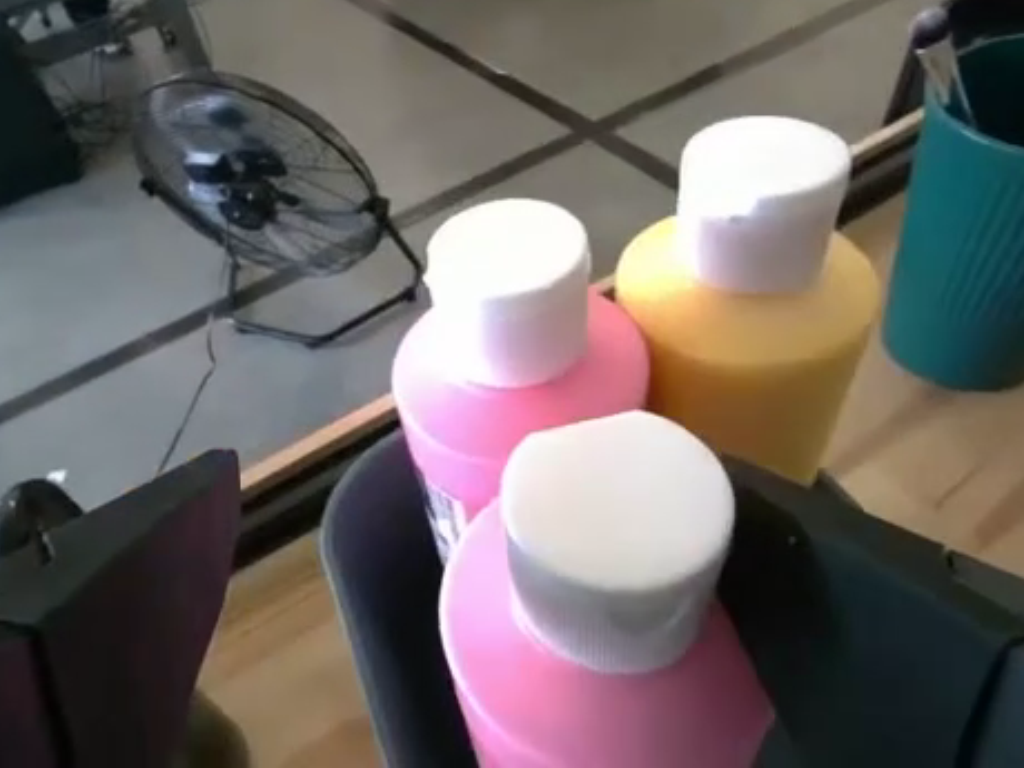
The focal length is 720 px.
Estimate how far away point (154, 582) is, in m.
0.079
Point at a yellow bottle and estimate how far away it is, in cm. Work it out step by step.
Pixel: (749, 288)
Edges: (635, 239), (868, 327)
Span in the image = sqrt((868 - 635)^2 + (327 - 239)^2) = 249 px
Actual span ≈ 4.7 cm
Depth = focal length * actual span / span in the image = 720 * 4.7 / 249 = 13.6 cm
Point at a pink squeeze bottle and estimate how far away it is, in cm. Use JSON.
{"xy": [522, 357], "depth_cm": 11.8}
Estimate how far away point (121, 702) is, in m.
0.073
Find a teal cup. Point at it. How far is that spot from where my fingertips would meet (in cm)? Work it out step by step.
Where the fingertips would meet: at (472, 499), depth ≈ 11.0 cm
Teal cup: at (1002, 270), depth ≈ 22.8 cm
Ahead = object depth - fingertip depth = 22.8 - 11.0 = 11.8 cm
Right of the fingertips ≈ 18.1 cm
Down from the fingertips ≈ -5.2 cm
Straight-line distance = sqrt(ahead^2 + right^2 + down^2) = sqrt(11.8^2 + 18.1^2 + (-5.2)^2) = 22.2 cm
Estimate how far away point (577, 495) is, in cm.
8.6
